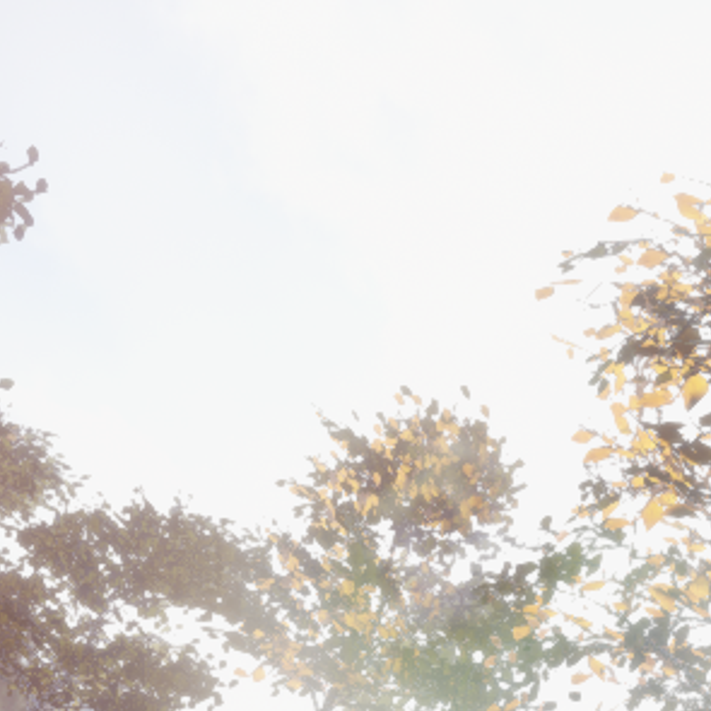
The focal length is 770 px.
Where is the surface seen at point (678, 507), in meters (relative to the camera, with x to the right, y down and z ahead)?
(10.78, 5.08, 24.18)

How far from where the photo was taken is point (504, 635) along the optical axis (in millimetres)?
45708

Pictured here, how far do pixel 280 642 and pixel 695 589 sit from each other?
26.1 metres

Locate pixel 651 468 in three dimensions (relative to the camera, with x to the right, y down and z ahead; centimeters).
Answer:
(994, 384, 2461)

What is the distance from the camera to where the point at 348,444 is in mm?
47883

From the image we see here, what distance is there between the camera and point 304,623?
4023 cm

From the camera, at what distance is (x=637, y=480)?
27.0 metres

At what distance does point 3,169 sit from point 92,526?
60.6 ft

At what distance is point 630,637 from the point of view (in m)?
21.7

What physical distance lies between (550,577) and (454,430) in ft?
96.7

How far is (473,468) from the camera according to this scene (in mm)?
49832

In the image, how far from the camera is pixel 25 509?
161ft

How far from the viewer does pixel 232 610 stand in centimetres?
4116

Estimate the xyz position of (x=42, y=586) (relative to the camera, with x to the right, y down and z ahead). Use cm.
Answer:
(-1751, 1339, 4382)

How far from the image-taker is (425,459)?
48.5 metres
